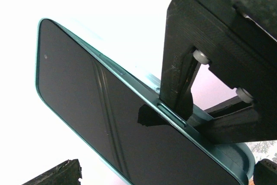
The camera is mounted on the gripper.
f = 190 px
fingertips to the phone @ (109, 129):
4.9 centimeters
